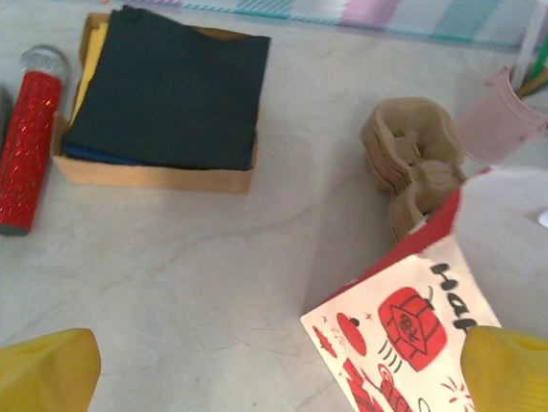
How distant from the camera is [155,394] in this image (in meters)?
0.356

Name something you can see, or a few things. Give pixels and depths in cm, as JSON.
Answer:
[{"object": "red cylinder", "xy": [22, 151], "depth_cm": 39.1}]

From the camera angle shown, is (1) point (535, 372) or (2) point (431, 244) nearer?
(1) point (535, 372)

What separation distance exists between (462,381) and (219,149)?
1.036 ft

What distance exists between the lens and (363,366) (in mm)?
309

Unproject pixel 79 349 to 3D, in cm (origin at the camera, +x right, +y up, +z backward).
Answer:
(-4.4, -3.3, -8.5)

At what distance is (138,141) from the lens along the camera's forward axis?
1.369ft

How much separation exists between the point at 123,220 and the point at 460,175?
0.385 m

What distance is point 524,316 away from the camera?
0.308 meters

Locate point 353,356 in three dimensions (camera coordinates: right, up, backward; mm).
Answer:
(68, -130, -324)

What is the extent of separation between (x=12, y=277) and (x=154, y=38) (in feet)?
1.035

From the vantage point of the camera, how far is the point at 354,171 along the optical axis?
505mm

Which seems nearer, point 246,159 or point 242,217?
point 246,159

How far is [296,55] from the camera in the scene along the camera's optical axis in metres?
0.575

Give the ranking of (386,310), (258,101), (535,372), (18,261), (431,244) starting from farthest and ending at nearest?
(258,101)
(18,261)
(386,310)
(431,244)
(535,372)

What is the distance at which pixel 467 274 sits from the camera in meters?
0.169

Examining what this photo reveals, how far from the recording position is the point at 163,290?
396mm

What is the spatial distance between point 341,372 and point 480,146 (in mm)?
375
